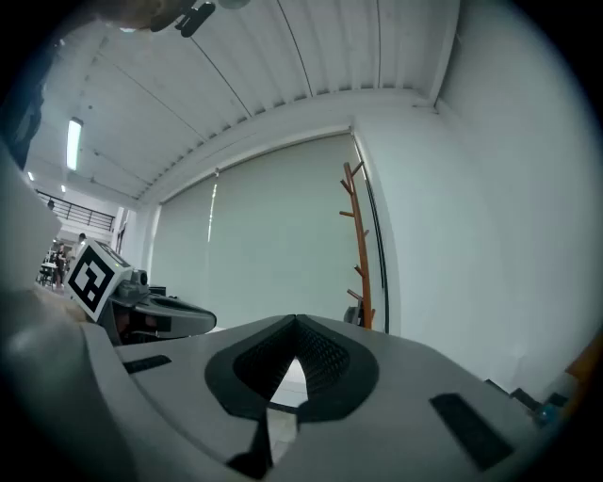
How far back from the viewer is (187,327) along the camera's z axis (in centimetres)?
12.5

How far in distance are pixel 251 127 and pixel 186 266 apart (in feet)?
6.34

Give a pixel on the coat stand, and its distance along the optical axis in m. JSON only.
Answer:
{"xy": [363, 253], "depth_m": 0.580}

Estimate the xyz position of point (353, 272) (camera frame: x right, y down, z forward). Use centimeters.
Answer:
(40.1, 23.2, 103.6)

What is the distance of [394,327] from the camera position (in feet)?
2.59

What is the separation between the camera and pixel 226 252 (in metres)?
1.41

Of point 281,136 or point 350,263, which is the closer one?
point 350,263

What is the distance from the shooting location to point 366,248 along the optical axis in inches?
40.87

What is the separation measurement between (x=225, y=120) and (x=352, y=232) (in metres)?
1.89

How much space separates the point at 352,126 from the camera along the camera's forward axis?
45.70 inches

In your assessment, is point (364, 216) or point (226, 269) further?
point (226, 269)

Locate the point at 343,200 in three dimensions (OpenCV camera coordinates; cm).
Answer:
(35.5, -34.6, 114.4)

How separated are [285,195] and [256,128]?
913 mm

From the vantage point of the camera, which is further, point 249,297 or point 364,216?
point 249,297

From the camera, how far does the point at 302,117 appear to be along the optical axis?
1183 mm

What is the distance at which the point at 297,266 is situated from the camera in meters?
1.17

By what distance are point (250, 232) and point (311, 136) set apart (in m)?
1.20

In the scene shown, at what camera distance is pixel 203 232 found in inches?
62.12
